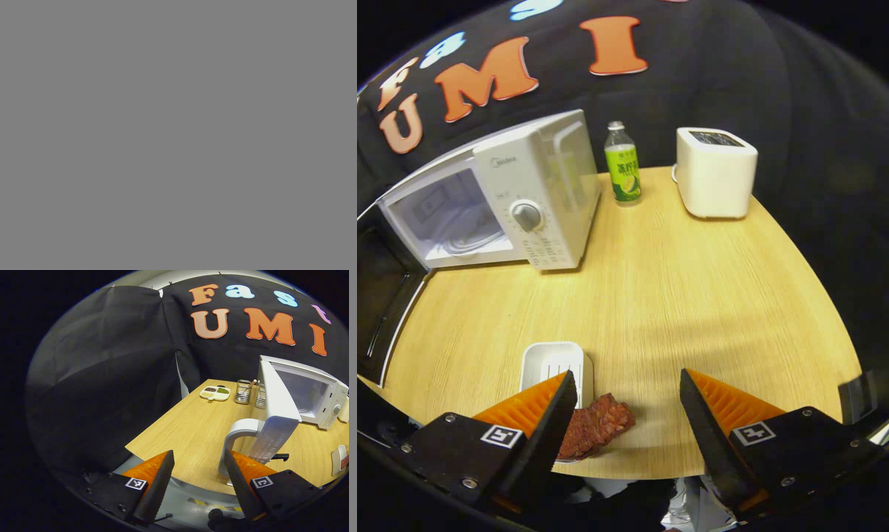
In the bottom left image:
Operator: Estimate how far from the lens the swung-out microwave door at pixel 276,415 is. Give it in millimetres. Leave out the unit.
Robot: 65
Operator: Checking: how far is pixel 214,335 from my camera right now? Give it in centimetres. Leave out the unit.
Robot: 71.6
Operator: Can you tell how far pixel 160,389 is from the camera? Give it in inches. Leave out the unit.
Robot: 39.1
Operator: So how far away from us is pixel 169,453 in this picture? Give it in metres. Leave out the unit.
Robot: 0.134
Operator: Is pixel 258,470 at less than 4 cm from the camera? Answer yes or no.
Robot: no
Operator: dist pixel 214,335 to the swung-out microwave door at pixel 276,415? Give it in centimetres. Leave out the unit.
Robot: 89.9
